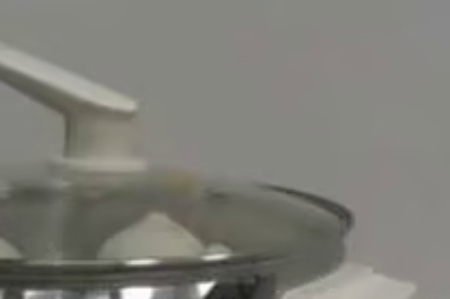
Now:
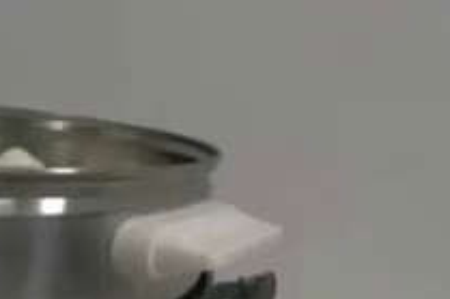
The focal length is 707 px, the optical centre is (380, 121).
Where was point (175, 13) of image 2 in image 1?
[281, 67]
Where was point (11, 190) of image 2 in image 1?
[174, 278]
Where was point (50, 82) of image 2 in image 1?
[168, 138]
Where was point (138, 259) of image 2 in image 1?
out of view
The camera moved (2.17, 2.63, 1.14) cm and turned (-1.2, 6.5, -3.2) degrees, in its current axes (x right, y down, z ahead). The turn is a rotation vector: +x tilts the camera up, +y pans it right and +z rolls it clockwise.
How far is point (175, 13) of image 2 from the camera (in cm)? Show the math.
Match in image 1: (281, 67)
Lens distortion: small
With the camera's turn undone = (281, 67) rotated by (1.2, -6.5, 3.2) degrees = (201, 43)
Shift in y = 43 − 13 = 30 px
Pixels from centre = 43 − 121 = -78 px
Depth = (focal length × move down − pixels from centre × move ahead) ÷ shift = (707 × 2.63 − (-78) × 1.14) ÷ 30 = (1859.41 − (-88.92)) ÷ 30 = 1948.33 ÷ 30 = 64.9 cm
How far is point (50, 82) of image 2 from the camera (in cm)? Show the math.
Match in image 1: (168, 138)
Lens distortion: small
With the camera's turn undone = (168, 138) rotated by (1.2, -6.5, 3.2) degrees = (77, 109)
Shift in x = 77 − 50 = 27 px
Pixels from centre = 77 − 380 = -303 px
Depth = (focal length × move right − pixels from centre × move ahead) ÷ shift = (707 × 2.17 − (-303) × 1.14) ÷ 27 = (1534.19 − (-345.42)) ÷ 27 = 1879.61 ÷ 27 = 69.6 cm
